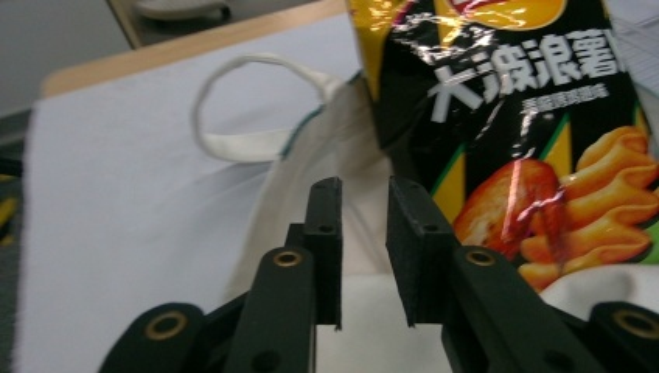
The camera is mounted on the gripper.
### Note to self: check how much farther the spot at pixel (467, 129) is from the camera than the spot at pixel (268, 306).
Options: 0.091 meters | 0.169 meters
0.091 meters

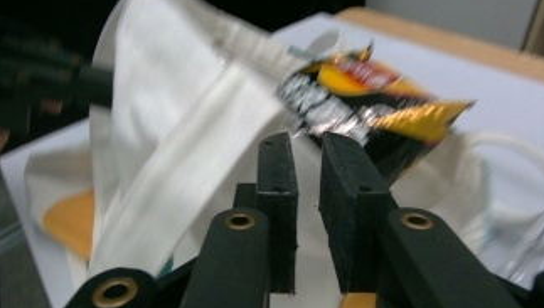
### Note to self: check how much farther the spot at pixel (511, 15) is from the camera than the chip packet @ (364, 103).
Options: 1.063 meters | 0.626 meters
1.063 meters

